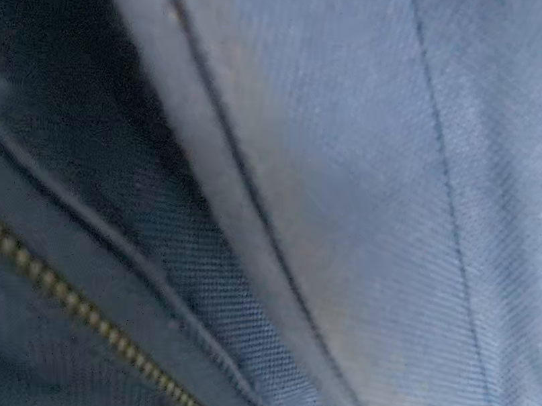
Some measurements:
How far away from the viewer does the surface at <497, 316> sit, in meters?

About 0.079 m from the camera.

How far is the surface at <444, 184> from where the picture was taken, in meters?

I'd estimate 0.066 m.

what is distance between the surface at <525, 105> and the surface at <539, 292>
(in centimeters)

roughly 3.3 cm

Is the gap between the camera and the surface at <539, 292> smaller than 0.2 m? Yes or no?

yes

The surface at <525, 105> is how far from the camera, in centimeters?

Around 6.4 cm.

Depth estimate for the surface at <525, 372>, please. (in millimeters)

Maybe 86 mm.

